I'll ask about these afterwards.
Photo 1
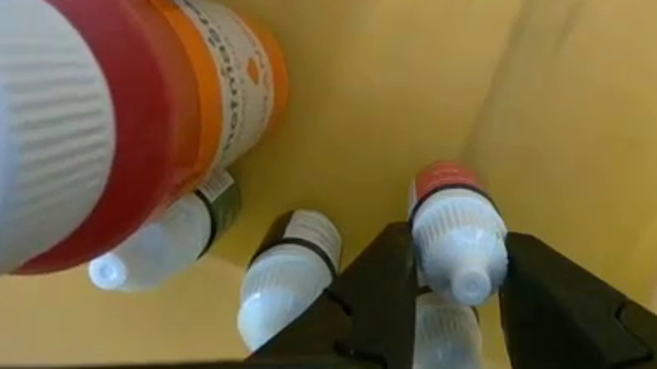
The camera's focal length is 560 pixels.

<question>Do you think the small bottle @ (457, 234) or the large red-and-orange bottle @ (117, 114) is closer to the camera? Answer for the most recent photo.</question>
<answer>the large red-and-orange bottle</answer>
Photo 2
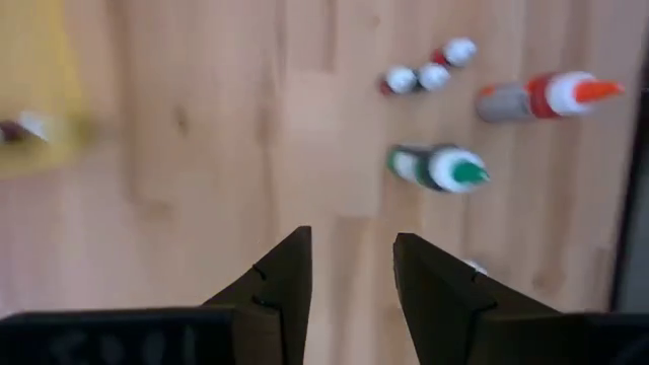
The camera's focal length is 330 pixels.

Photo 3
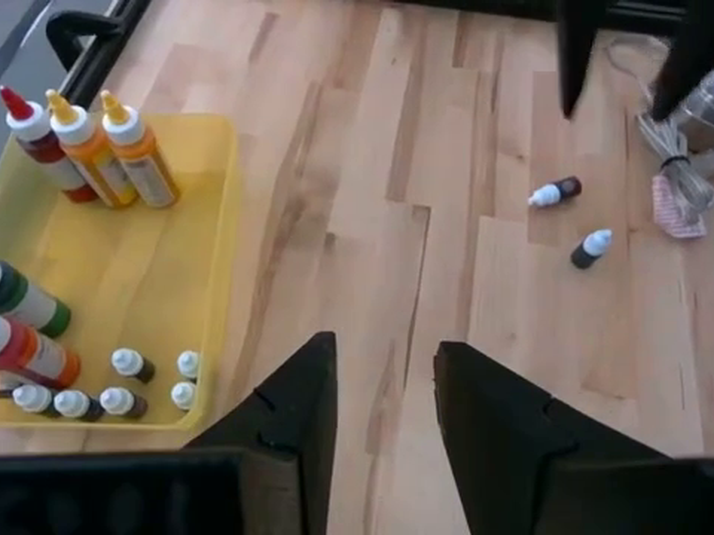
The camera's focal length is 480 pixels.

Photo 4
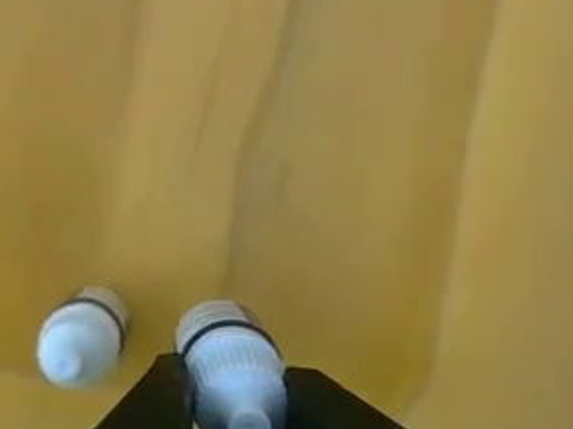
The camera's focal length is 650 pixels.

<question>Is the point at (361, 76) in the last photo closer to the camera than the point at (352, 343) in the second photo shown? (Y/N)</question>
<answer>Y</answer>
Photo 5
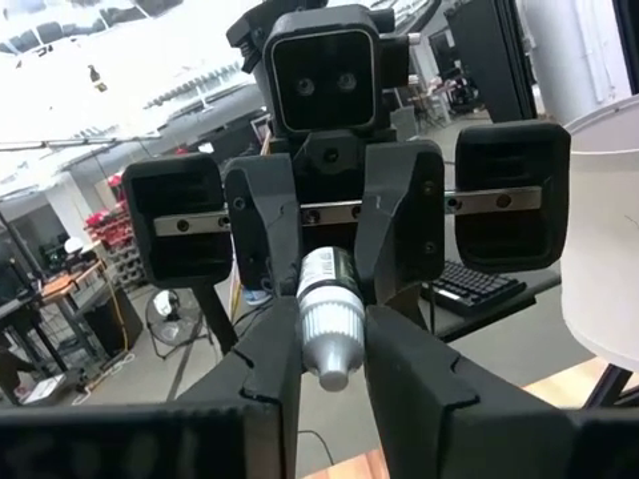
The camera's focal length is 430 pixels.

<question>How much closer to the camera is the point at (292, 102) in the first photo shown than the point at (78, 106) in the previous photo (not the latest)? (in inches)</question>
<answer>1.3 in</answer>
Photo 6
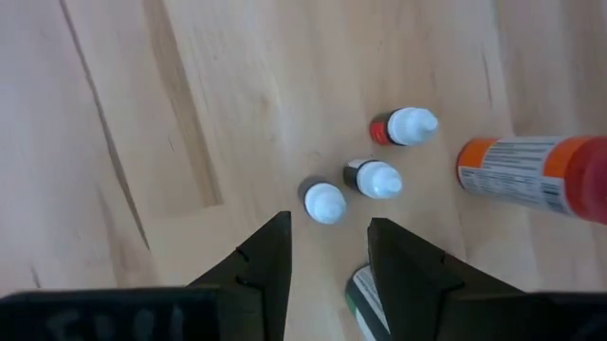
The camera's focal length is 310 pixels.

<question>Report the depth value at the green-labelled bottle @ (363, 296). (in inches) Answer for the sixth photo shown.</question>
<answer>approximately 6.2 in</answer>
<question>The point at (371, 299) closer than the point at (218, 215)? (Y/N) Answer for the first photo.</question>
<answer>Y</answer>
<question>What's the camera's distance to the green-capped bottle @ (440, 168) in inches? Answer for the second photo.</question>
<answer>approximately 8.5 in</answer>
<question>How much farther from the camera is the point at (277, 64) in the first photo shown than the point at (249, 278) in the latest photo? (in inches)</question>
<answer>2.3 in</answer>
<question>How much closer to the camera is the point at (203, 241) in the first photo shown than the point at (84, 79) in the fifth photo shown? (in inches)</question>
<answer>176.7 in</answer>
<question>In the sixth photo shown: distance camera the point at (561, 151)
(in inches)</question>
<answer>approximately 4.8 in</answer>
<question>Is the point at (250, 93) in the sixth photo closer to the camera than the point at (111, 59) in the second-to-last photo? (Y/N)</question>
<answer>Y</answer>
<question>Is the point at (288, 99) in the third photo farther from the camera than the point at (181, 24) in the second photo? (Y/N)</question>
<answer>Y</answer>
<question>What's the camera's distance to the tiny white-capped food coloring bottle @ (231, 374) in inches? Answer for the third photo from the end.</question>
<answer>approximately 3.7 in</answer>
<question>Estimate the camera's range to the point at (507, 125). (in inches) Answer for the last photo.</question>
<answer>approximately 7.3 in</answer>
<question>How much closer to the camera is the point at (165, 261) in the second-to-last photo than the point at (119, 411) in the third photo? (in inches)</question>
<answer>4.6 in</answer>
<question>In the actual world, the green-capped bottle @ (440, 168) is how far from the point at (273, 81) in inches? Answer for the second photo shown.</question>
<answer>approximately 6.1 in</answer>
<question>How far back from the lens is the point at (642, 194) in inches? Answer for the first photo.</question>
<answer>approximately 5.2 in</answer>
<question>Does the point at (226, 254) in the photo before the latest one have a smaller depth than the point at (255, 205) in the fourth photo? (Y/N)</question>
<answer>N</answer>
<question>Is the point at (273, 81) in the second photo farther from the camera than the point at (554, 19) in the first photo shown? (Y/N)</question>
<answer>Y</answer>
